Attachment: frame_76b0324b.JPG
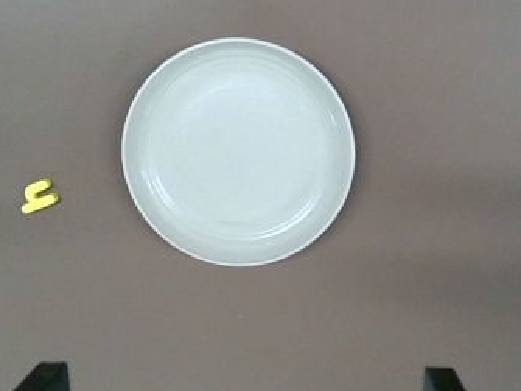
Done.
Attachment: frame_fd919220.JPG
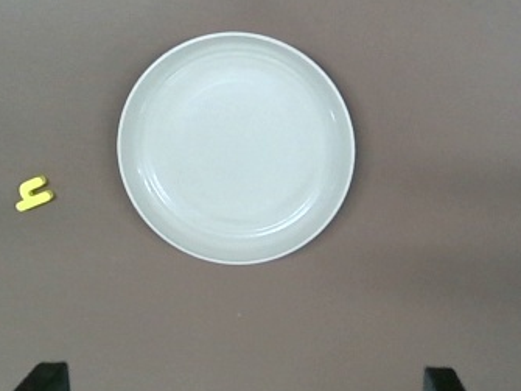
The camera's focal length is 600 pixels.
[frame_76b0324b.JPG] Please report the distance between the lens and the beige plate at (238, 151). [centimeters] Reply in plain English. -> The depth is 53.2 centimetres.
